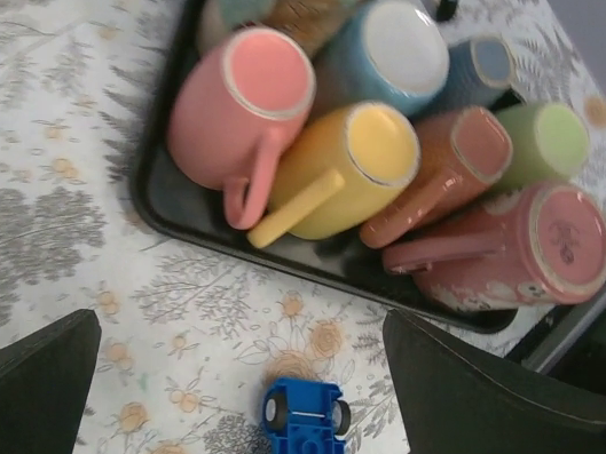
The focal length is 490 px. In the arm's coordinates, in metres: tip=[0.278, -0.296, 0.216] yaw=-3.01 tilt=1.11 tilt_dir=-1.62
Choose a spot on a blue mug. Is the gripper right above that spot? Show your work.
Blue mug: at (382, 63)
Where the gripper would land: (142, 336)
Gap right in the image ≈ 0.136 m
Gap up in the image ≈ 0.181 m
Image right, in the arm's axes = (cos(yaw), sin(yaw)) = (cos(-3.01), sin(-3.01)) = (-0.991, -0.131)
Image up, in the arm's axes = (-sin(yaw), cos(yaw)) = (0.131, -0.991)
Move = gap right · image right + gap up · image up = 0.136 · (-0.991, -0.131) + 0.181 · (0.131, -0.991) = (-0.111, -0.197) m
Target = tip + move = (0.278, -0.296) + (-0.111, -0.197) = (0.167, -0.493) m
Distance to move = √((-0.111)² + (-0.197)²) = 0.226 m
Lined up (within 0.02 m)? 0.226 ≥ 0.02, so no
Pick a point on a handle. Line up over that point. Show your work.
Handle: at (324, 186)
Where the gripper would land: (142, 336)
Gap right in the image ≈ 0.093 m
Gap up in the image ≈ 0.090 m
Image right, in the arm's axes = (cos(yaw), sin(yaw)) = (cos(-3.01), sin(-3.01)) = (-0.991, -0.131)
Image up, in the arm's axes = (-sin(yaw), cos(yaw)) = (0.131, -0.991)
Move = gap right · image right + gap up · image up = 0.093 · (-0.991, -0.131) + 0.090 · (0.131, -0.991) = (-0.080, -0.101) m
Target = tip + move = (0.278, -0.296) + (-0.080, -0.101) = (0.198, -0.397) m
Distance to move = √((-0.080)² + (-0.101)²) = 0.129 m
Lined up before the move (within 0.02 m)? 0.129 ≥ 0.02, so no
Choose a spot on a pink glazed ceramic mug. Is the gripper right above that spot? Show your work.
Pink glazed ceramic mug: at (243, 103)
Where the gripper would land: (142, 336)
Gap right in the image ≈ 0.033 m
Gap up in the image ≈ 0.126 m
Image right, in the arm's axes = (cos(yaw), sin(yaw)) = (cos(-3.01), sin(-3.01)) = (-0.991, -0.131)
Image up, in the arm's axes = (-sin(yaw), cos(yaw)) = (0.131, -0.991)
Move = gap right · image right + gap up · image up = 0.033 · (-0.991, -0.131) + 0.126 · (0.131, -0.991) = (-0.016, -0.129) m
Target = tip + move = (0.278, -0.296) + (-0.016, -0.129) = (0.262, -0.425) m
Distance to move = √((-0.016)² + (-0.129)²) = 0.130 m
Lined up (within 0.02 m)? 0.130 ≥ 0.02, so no
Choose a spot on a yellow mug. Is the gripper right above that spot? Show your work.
Yellow mug: at (351, 160)
Where the gripper would land: (142, 336)
Gap right in the image ≈ 0.101 m
Gap up in the image ≈ 0.102 m
Image right, in the arm's axes = (cos(yaw), sin(yaw)) = (cos(-3.01), sin(-3.01)) = (-0.991, -0.131)
Image up, in the arm's axes = (-sin(yaw), cos(yaw)) = (0.131, -0.991)
Move = gap right · image right + gap up · image up = 0.101 · (-0.991, -0.131) + 0.102 · (0.131, -0.991) = (-0.087, -0.114) m
Target = tip + move = (0.278, -0.296) + (-0.087, -0.114) = (0.191, -0.410) m
Distance to move = √((-0.087)² + (-0.114)²) = 0.143 m
Lined up (within 0.02 m)? 0.143 ≥ 0.02, so no
